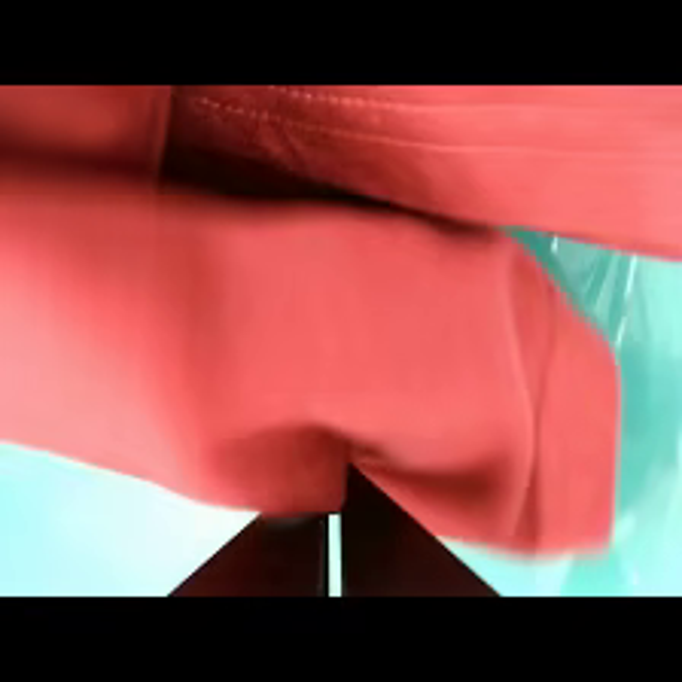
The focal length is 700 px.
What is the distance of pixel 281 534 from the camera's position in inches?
4.90

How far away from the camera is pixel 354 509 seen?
0.136 metres

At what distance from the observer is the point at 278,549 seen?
0.119 m

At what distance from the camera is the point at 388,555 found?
11.6cm

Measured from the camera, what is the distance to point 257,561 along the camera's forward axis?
11.5 cm

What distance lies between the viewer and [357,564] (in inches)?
4.67

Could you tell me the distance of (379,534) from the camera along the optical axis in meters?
0.125

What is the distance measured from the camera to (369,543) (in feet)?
0.399

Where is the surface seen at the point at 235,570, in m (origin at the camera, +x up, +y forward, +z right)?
(-0.031, 0.111, -0.010)

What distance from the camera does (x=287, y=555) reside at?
0.117m
